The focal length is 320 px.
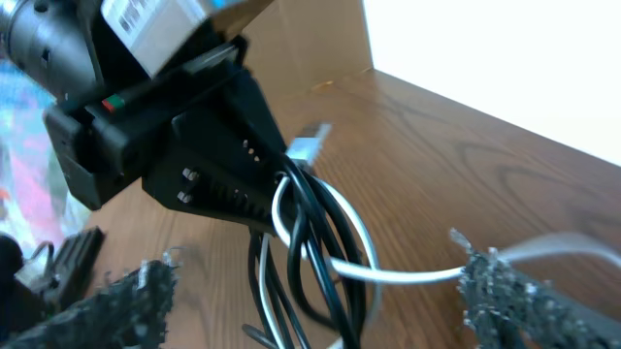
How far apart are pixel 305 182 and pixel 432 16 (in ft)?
2.053

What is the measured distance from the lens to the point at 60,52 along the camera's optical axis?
13.2 cm

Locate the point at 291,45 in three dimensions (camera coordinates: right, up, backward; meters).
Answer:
(-0.044, 0.353, -0.867)

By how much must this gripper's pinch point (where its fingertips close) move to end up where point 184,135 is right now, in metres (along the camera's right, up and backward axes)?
(-0.047, 0.049, -0.026)

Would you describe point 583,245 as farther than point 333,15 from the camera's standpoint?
No

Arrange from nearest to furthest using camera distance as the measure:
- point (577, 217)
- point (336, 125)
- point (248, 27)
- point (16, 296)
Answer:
point (577, 217) → point (16, 296) → point (336, 125) → point (248, 27)

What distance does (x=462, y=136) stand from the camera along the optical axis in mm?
530

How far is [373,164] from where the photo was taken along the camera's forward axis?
534 millimetres

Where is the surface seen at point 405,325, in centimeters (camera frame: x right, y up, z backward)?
(9.3, -14.5, -29.8)

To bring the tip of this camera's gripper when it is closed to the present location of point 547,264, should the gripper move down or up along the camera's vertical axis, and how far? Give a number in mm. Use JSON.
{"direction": "down", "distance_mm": 56}

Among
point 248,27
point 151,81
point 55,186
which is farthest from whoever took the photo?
point 55,186

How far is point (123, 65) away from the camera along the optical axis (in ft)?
0.409

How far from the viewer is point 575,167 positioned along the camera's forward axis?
1.322 ft

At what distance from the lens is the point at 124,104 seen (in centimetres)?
11.5

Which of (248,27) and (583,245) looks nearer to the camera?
(583,245)

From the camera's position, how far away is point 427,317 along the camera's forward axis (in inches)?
11.74

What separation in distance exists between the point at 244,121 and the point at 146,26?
55mm

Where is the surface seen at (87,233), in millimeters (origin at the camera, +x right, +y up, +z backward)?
(-398, -110, -565)

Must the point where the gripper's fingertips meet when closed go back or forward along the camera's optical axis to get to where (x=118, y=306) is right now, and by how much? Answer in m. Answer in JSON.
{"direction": "back", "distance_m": 0.023}

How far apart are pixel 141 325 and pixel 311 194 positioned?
7.0 centimetres

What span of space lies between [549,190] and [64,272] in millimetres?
687

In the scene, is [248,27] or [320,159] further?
[248,27]

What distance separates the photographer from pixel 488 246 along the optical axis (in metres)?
0.343

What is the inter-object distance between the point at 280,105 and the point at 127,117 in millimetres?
805

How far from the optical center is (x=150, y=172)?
0.465 ft

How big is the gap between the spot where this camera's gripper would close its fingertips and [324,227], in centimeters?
2.8

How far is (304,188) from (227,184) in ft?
0.114
